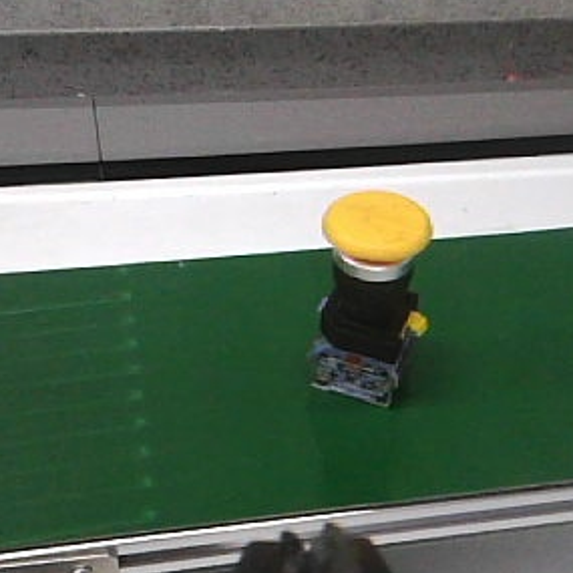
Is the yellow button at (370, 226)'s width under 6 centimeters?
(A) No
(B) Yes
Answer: B
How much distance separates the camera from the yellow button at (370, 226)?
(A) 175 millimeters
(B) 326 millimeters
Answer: B
